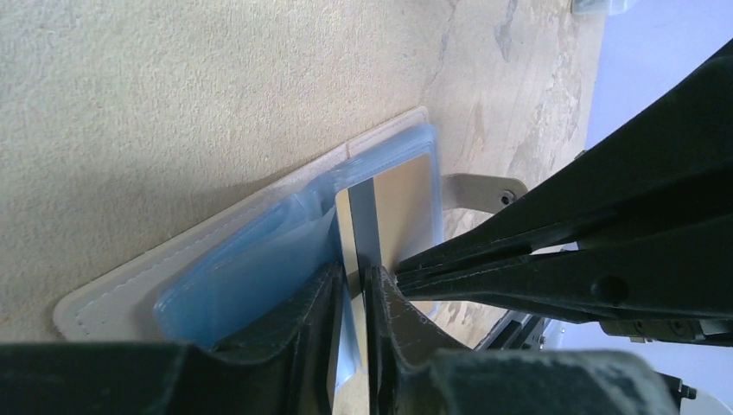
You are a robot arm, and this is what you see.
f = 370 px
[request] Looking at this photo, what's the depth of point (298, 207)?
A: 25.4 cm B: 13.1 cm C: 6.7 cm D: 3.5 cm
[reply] B: 13.1 cm
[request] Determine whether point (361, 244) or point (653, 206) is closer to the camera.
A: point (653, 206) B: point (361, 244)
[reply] A: point (653, 206)
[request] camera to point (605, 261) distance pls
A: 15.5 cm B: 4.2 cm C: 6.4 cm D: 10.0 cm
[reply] D: 10.0 cm
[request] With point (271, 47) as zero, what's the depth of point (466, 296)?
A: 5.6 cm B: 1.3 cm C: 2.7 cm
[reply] C: 2.7 cm
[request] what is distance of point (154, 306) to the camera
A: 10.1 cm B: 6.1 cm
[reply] A: 10.1 cm
